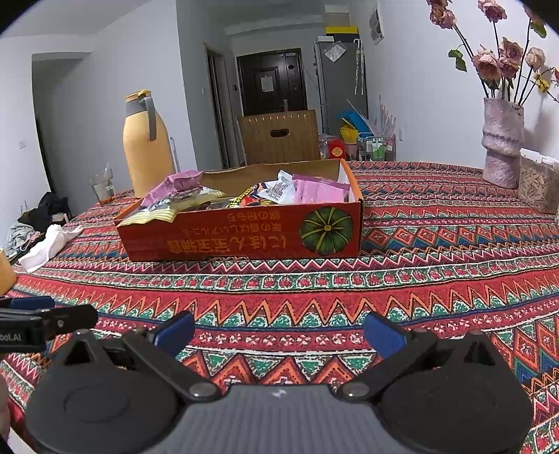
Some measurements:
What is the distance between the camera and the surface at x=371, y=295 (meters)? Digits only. 0.236
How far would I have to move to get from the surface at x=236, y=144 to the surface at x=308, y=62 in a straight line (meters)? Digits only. 2.046
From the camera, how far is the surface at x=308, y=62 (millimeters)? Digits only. 3759
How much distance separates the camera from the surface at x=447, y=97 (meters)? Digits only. 0.876
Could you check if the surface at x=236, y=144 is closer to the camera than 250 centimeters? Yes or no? no
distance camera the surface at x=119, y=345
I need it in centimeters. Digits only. 7.6
